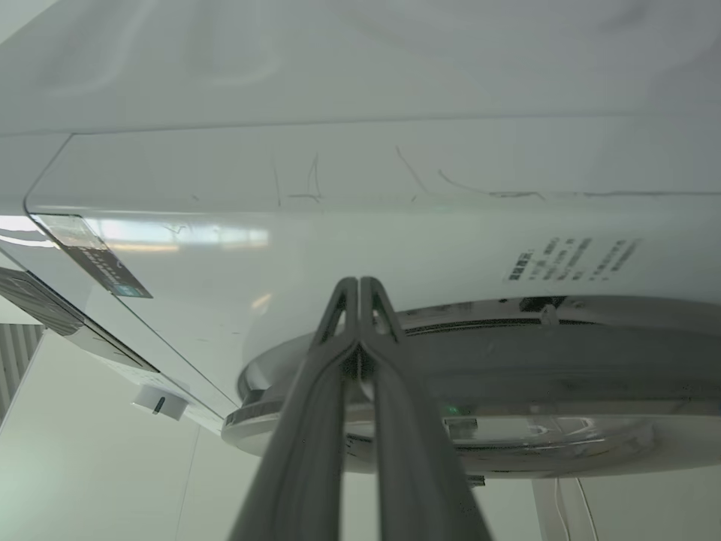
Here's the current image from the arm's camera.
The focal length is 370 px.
(1) The door at 553,375 is how far from the camera?
Solution: 0.160 meters
(2) Pixel 194,271 is how far from the camera?
Solution: 0.173 meters
(3) Pixel 604,262 is how far from the camera?
Solution: 0.161 meters
(4) Pixel 79,327 is how far from the camera?
Solution: 0.243 meters
(5) Pixel 470,235 is how far from the camera?
Solution: 0.148 meters
(6) Pixel 263,161 is how far from the camera?
Solution: 0.156 meters
(7) is pixel 8,282 nearer to camera compared to pixel 605,353
Write 1 for yes and 0 for no.
Solution: 0
(8) Give the 3D distance separating pixel 604,262 and the door at 553,375.
Solution: 0.054 meters
